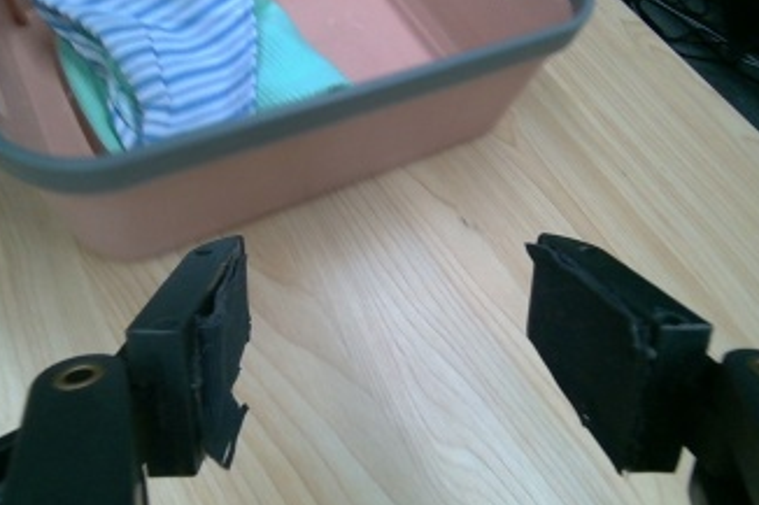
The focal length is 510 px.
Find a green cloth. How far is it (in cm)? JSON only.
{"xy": [296, 75], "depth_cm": 25.1}
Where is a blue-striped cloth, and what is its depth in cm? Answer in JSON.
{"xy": [152, 12], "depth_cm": 25.8}
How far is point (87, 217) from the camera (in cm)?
18.8
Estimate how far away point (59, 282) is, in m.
0.224
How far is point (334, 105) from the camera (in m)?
0.185
